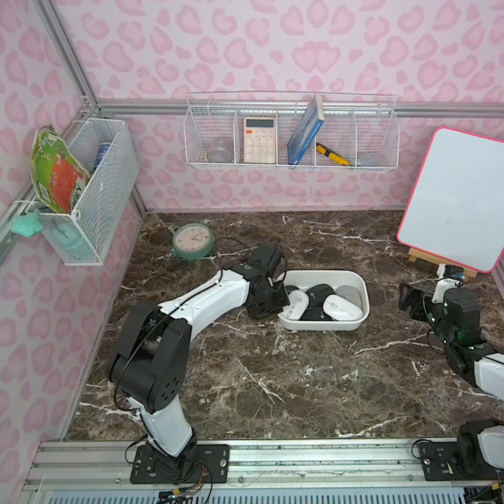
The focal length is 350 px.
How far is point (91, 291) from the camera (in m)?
0.997
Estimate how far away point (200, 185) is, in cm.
119.9
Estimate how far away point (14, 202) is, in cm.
70.4
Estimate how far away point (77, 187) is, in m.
0.821
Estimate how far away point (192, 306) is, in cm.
53.7
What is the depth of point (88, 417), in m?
0.818
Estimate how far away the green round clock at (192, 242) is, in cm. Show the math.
True size ≈ 13.4 cm
Edge pixels: (171, 242), (214, 242)
Size in pixels = 214 − 171 = 43 px
Depth = focal length × true size ÷ size in pixels = 350 × 13.4 ÷ 43 = 109.1 cm
